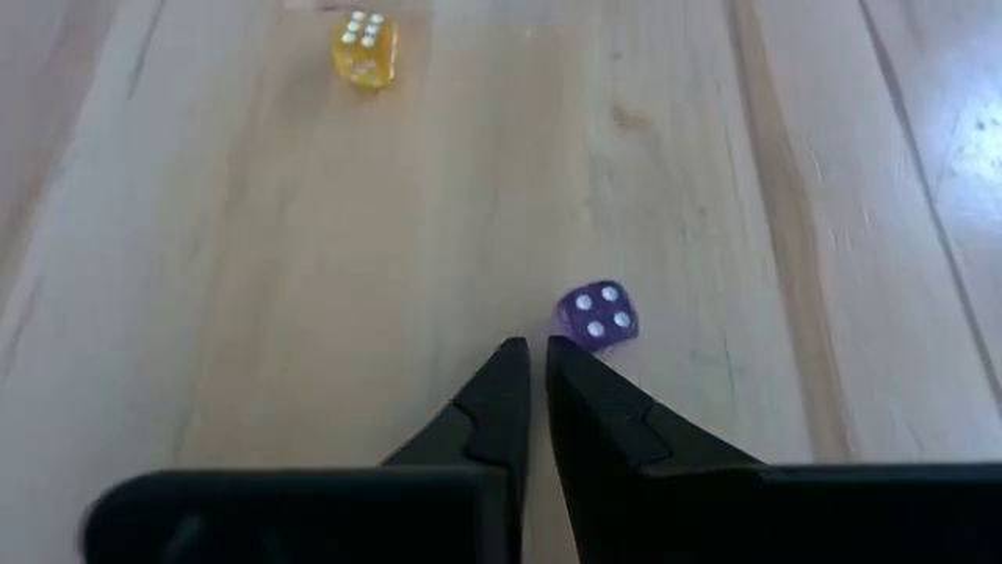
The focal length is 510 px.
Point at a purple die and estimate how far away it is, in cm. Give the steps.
Location: (597, 315)
Endpoints: (563, 327), (631, 303)
Size in pixels = sqrt((631 - 563)^2 + (327 - 303)^2) = 72 px
Real size ≈ 1.5 cm
Depth = focal length * real size / size in pixels = 510 * 1.5 / 72 = 10.6 cm
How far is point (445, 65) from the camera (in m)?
0.141
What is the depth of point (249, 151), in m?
0.129
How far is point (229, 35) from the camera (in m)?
0.143
